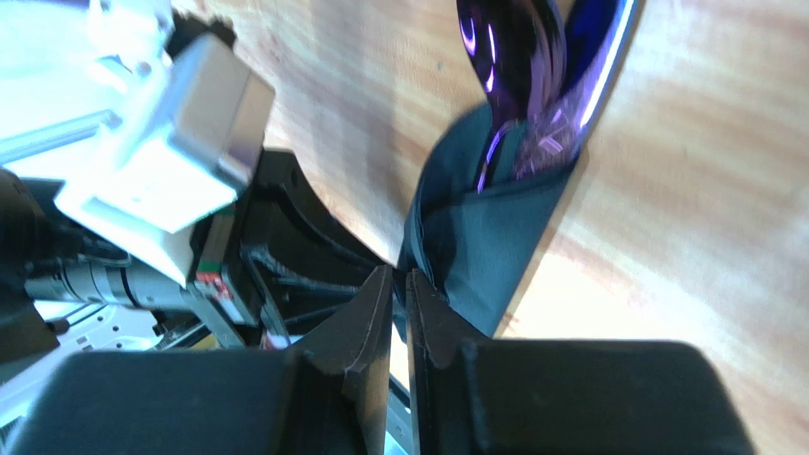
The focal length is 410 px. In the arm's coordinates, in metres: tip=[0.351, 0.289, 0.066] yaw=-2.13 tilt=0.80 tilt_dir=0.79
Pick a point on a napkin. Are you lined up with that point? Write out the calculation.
Napkin: pixel (484, 237)
Spot straight below the gripper: (470, 218)
Error right in the picture ≈ 0.008 m
Error up in the picture ≈ -0.006 m
Picture right, in the arm's axes = (cos(yaw), sin(yaw)) = (cos(-2.13), sin(-2.13)) = (-0.531, -0.848)
Picture up, in the arm's axes = (-sin(yaw), cos(yaw)) = (0.848, -0.531)
Move = error right × picture right + error up × picture up = 0.008 × (-0.531, -0.848) + (-0.006) × (0.848, -0.531) = (-0.009, -0.004) m
New position = tip + move = (0.351, 0.289) + (-0.009, -0.004) = (0.342, 0.285) m
Distance to move = √((-0.009)² + (-0.004)²) = 0.010 m
Lined up (within 0.02 m)? 0.010 < 0.02, so yes
